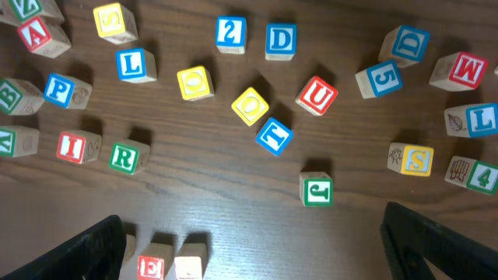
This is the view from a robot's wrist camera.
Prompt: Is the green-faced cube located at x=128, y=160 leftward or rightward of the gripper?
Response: For the green-faced cube located at x=128, y=160, it's left.

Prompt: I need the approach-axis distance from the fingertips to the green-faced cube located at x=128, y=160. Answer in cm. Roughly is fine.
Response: The green-faced cube located at x=128, y=160: 17 cm.

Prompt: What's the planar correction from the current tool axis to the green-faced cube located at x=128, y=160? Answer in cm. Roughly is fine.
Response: Move 13 cm to the left and 6 cm down.

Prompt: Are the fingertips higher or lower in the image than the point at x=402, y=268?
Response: The fingertips are higher in the image.

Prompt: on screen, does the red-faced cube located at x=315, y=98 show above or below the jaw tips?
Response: The red-faced cube located at x=315, y=98 appears above the jaw tips in the picture.

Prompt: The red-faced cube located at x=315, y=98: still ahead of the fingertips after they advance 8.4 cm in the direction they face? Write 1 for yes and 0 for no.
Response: 1

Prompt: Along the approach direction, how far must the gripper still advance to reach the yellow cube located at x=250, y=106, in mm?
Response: About 180 mm along the axis.

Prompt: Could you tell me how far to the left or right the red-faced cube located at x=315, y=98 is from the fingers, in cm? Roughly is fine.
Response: Should be 7 cm to the right.

